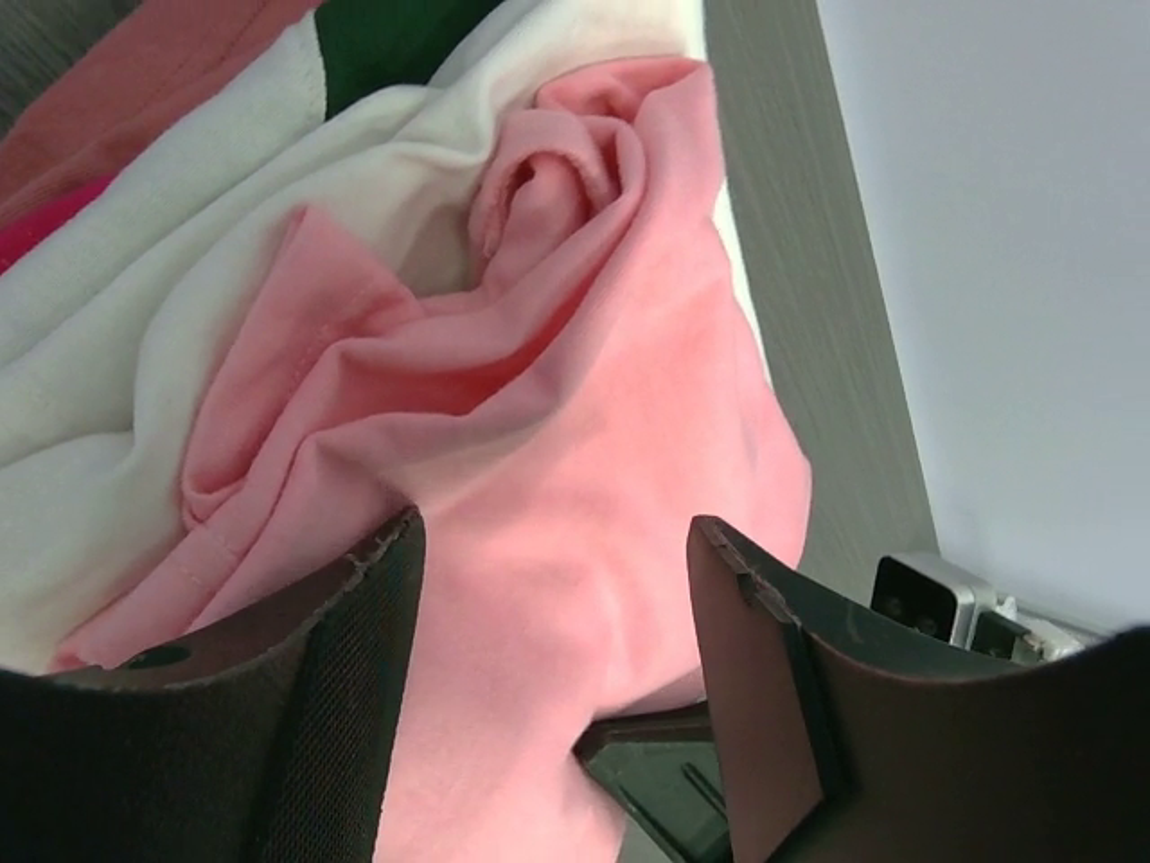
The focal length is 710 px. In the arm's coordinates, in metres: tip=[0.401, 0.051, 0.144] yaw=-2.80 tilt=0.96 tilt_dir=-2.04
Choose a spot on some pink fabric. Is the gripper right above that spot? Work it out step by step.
Pink fabric: pixel (572, 405)
Going straight down, the gripper lands at: (519, 506)
Error right in the image ≈ 0.006 m
Error up in the image ≈ 0.023 m
Image right, in the arm's axes = (cos(yaw), sin(yaw)) = (cos(-2.80), sin(-2.80)) = (-0.942, -0.335)
Image up, in the arm's axes = (-sin(yaw), cos(yaw)) = (0.335, -0.942)
Move = error right * image right + error up * image up = 0.006 * (-0.942, -0.335) + 0.023 * (0.335, -0.942) = (0.002, -0.024) m
Goal = tip + move = (0.401, 0.051) + (0.002, -0.024) = (0.403, 0.027) m
Length of the move = sqrt(0.002^2 + (-0.024)^2) = 0.024 m
Lined up (within 0.02 m)? 0.024 >= 0.02, so no
